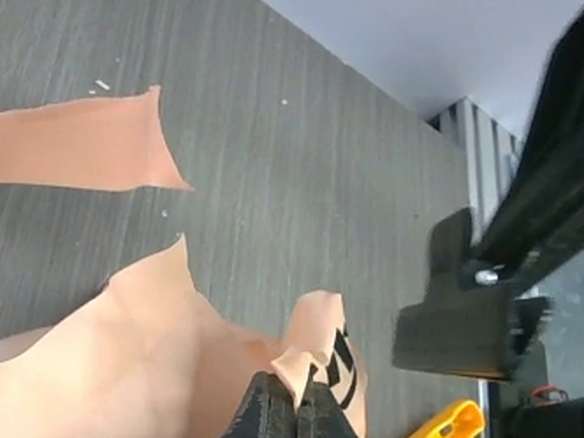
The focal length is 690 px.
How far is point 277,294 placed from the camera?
39.2 cm

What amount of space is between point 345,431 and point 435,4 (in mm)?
487

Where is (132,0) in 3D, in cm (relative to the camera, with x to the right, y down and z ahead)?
(-8.9, -12.1, 40.6)

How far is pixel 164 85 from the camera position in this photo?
0.397 meters

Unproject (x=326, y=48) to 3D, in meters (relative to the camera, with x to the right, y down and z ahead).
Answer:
(0.027, -0.130, 0.550)

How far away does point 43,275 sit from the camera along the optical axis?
0.304 metres

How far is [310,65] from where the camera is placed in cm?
49.7

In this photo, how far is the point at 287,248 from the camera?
1.352 ft

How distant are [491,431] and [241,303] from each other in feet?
0.742

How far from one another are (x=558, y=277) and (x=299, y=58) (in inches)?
12.54

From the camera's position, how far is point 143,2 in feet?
1.346

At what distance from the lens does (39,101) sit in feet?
1.110

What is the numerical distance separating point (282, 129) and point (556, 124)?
26.5 cm

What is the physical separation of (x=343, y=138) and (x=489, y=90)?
0.652 ft

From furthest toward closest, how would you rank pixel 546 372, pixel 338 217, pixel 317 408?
pixel 546 372 > pixel 338 217 > pixel 317 408

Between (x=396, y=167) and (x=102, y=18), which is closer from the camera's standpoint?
(x=102, y=18)

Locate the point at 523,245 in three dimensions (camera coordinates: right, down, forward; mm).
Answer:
(62, 7, 184)

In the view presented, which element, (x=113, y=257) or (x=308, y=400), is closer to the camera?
(x=308, y=400)

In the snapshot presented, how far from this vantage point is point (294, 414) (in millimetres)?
113

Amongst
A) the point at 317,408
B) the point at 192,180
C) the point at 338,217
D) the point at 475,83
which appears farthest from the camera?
the point at 475,83

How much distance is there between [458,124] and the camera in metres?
0.626

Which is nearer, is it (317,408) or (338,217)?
(317,408)

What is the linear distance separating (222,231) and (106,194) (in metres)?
0.069
